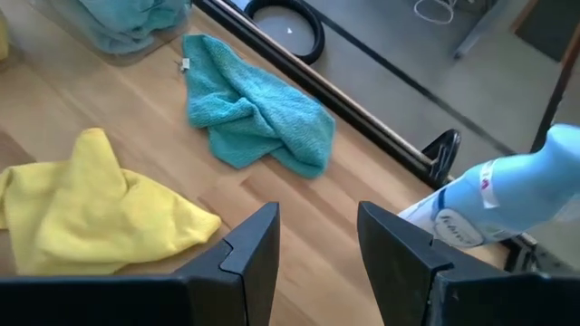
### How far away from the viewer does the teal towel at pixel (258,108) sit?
38.8 centimeters.

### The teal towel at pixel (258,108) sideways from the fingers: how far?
I'd say 5.9 centimeters left.

